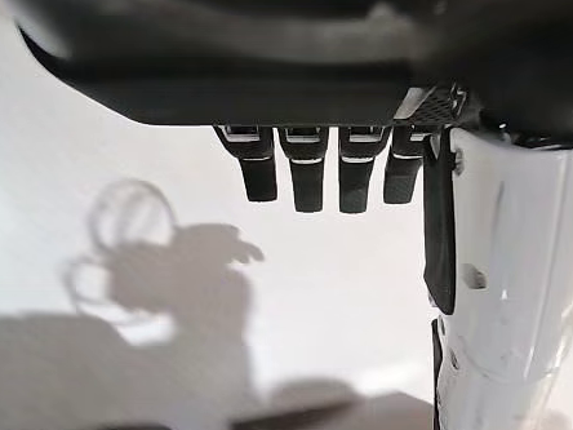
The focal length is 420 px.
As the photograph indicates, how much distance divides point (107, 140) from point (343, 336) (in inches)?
13.49

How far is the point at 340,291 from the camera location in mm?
506

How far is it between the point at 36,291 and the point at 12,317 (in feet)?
0.103

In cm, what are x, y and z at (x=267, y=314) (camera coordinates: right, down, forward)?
(-2.1, 11.7, 48.9)

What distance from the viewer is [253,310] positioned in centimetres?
48.6

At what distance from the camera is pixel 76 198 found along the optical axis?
457 mm

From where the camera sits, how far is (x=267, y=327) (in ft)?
1.600

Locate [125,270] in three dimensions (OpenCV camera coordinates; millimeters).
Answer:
(-168, 60, 462)

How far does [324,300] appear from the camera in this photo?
1.645 ft

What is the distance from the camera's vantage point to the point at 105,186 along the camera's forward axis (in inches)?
18.26

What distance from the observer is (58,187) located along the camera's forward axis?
45.4 centimetres

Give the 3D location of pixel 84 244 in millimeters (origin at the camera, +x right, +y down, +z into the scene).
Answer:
(-205, 32, 456)

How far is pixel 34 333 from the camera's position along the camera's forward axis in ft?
1.437

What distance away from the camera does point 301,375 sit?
489 mm
